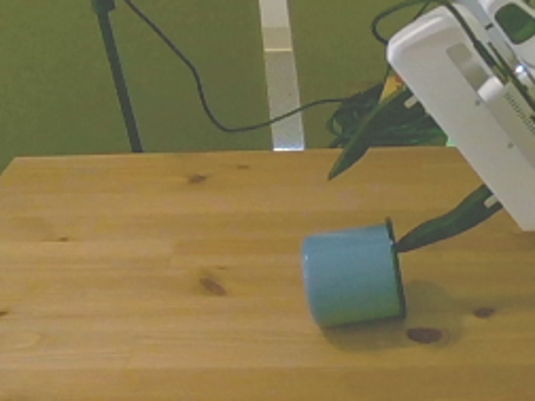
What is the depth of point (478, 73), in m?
0.648
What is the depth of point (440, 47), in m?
0.638
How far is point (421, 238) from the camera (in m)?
0.704
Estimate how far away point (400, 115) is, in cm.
66.4
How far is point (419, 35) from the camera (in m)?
0.631
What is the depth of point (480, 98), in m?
0.653
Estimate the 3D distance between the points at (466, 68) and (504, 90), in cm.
3.5
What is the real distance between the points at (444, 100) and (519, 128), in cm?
6.5
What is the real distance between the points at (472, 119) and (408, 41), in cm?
8.1
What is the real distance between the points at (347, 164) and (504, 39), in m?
0.160
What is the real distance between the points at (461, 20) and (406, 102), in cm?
7.9
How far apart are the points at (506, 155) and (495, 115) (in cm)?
3.5
